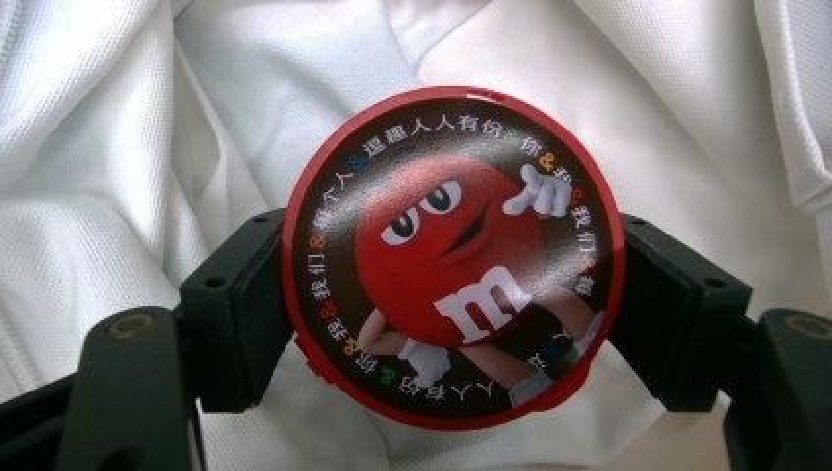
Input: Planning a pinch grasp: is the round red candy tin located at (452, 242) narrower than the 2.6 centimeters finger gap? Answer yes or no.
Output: no
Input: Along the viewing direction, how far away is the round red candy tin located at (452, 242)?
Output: 6.8 centimeters
